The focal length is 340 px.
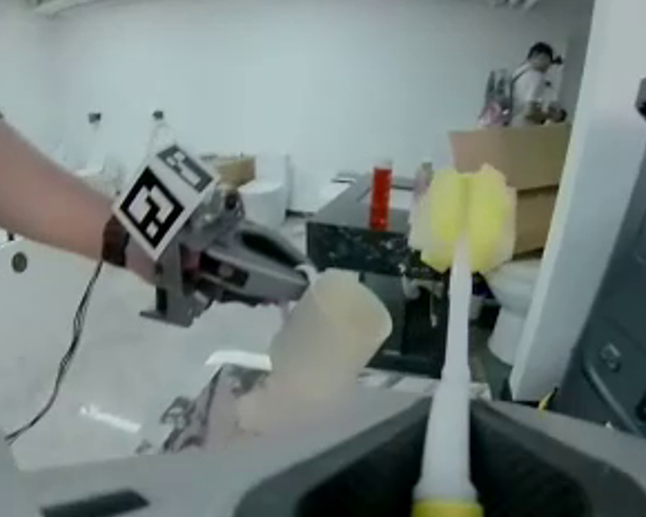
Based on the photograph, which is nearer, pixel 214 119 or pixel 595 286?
pixel 595 286

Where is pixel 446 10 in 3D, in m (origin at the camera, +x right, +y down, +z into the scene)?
(0.978, -2.383, 2.584)

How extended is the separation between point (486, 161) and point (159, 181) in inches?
38.26

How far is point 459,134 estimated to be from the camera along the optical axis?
102.8 centimetres

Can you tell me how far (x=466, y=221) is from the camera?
6.01 inches

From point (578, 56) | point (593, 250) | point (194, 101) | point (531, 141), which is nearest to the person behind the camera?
point (593, 250)

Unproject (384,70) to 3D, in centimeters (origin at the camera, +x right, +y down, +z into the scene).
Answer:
(48.5, -182.9, 299.8)

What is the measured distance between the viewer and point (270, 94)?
3425 millimetres

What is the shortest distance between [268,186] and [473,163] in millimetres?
2722

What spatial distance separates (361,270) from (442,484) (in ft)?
3.27

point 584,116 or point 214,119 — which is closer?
point 584,116

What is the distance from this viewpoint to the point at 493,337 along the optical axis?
47.76 inches

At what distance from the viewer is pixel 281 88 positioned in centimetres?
336.9

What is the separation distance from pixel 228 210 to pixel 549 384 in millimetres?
964

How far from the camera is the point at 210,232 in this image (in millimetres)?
330

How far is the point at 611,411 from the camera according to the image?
0.40 metres

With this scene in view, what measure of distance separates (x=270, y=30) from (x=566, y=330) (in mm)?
3714

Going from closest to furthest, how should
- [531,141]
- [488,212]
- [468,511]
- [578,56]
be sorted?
[468,511] → [488,212] → [531,141] → [578,56]

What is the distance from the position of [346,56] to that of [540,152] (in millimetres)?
2728

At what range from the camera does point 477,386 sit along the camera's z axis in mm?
468

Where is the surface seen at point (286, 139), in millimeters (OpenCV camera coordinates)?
(-425, -1226, 3560)

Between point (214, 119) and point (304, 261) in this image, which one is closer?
point (304, 261)

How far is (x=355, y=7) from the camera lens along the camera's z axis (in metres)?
2.85
